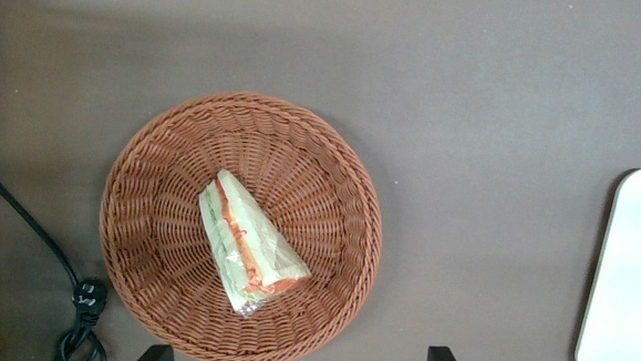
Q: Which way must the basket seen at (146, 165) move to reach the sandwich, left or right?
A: right
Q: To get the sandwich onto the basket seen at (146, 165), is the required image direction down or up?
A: up
